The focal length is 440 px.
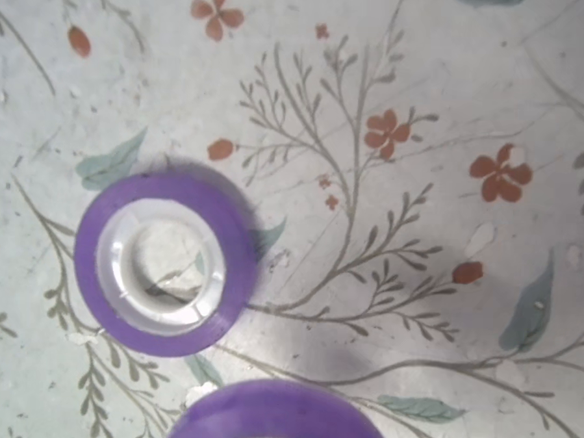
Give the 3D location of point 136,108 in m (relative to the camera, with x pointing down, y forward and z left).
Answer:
(-0.031, 0.145, 0.046)

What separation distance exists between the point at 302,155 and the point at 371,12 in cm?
4.3

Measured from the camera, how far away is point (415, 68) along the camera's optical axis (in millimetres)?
127

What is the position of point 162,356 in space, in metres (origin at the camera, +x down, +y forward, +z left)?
(0.041, 0.144, 0.040)

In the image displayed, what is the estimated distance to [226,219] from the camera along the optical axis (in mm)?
138

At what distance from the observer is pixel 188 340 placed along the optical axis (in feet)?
0.46

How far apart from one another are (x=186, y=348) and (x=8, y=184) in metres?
0.07

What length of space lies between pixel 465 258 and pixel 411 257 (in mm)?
17

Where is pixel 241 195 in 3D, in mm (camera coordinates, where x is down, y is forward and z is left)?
(-6, 142, 15)

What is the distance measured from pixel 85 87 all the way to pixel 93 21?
18mm

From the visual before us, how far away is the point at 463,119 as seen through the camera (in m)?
0.12

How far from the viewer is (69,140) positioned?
151mm

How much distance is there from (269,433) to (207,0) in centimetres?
11.3

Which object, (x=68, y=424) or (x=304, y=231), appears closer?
(x=304, y=231)

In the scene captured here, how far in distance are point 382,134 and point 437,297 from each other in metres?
0.05

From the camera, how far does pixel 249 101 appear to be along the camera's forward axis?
5.43 inches

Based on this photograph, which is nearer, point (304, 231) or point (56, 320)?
point (304, 231)

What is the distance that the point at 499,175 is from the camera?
125mm

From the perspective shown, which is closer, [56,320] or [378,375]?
[378,375]

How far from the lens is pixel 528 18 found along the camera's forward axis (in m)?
0.12

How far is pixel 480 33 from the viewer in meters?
0.12
